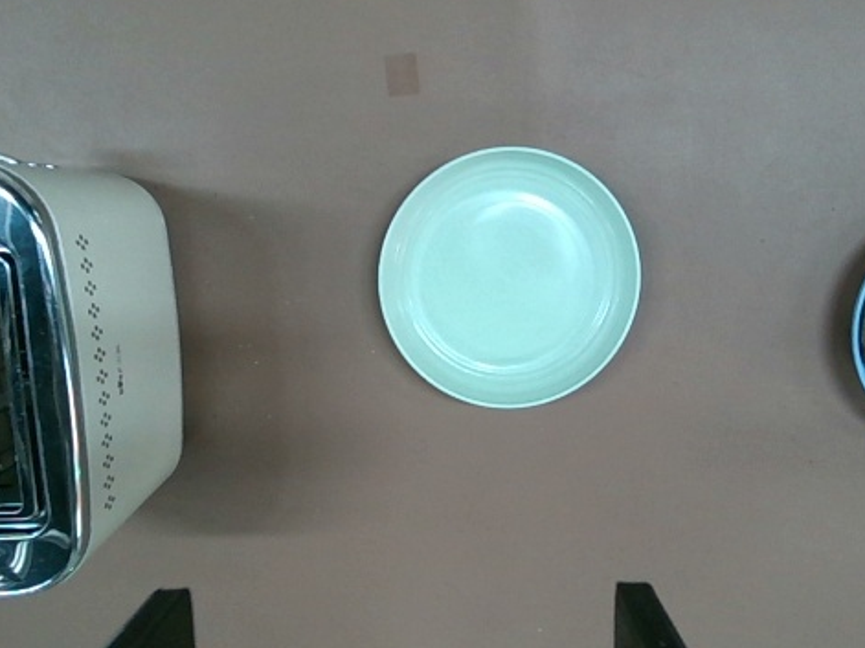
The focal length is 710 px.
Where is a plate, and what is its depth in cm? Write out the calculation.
Location: (511, 256)
Opposite edges: (379, 277), (640, 277)
Size in the image = 640 - 379 = 261 px
Actual size ≈ 19.9 cm
Distance from the camera = focal length * actual size / size in the image = 710 * 19.9 / 261 = 54.1 cm
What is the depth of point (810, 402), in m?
0.589
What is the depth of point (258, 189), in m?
0.546
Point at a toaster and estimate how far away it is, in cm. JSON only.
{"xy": [21, 379], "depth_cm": 38.4}
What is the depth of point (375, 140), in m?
0.543
